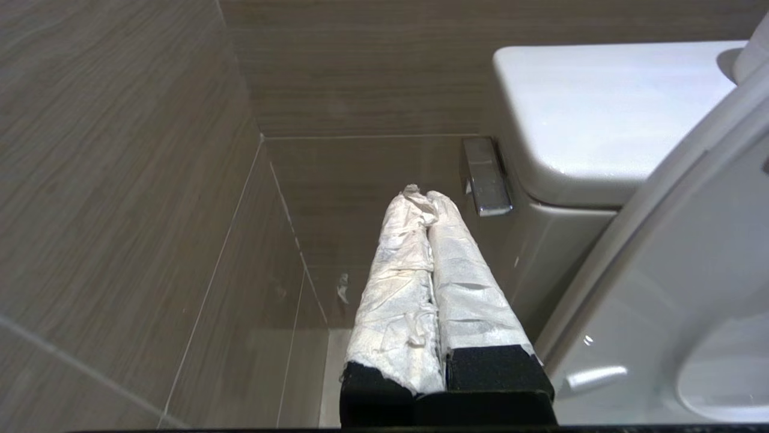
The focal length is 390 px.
Edge to edge, how wide is the chrome flush lever near (486, 177)?
Answer: Around 1.1 in, I'd say.
What's the z-distance of the chrome flush lever near (486, 177) from the camera?
Answer: 12.4 in.
